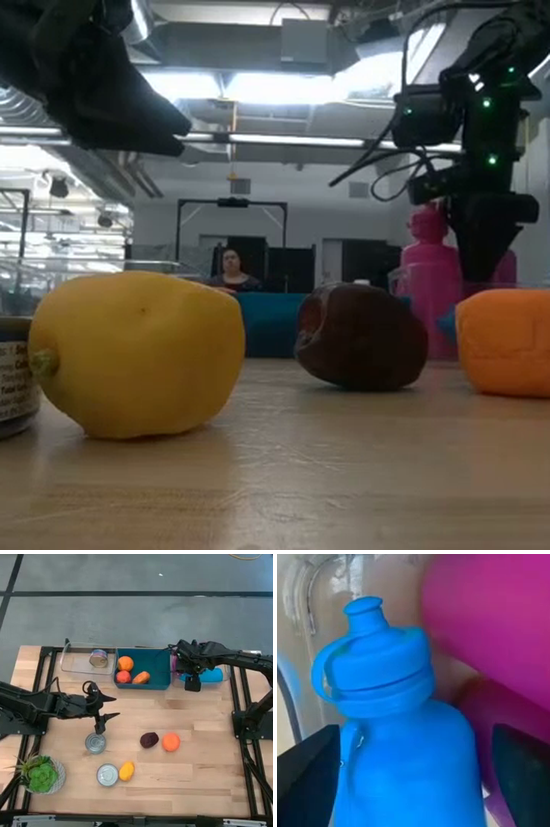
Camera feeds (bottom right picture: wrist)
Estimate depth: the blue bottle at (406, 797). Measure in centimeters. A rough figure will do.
Looks like 11 centimeters.
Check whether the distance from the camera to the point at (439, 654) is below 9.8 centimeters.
no
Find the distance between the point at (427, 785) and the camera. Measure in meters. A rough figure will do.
Roughly 0.11 meters from the viewpoint.
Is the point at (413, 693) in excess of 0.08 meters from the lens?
yes
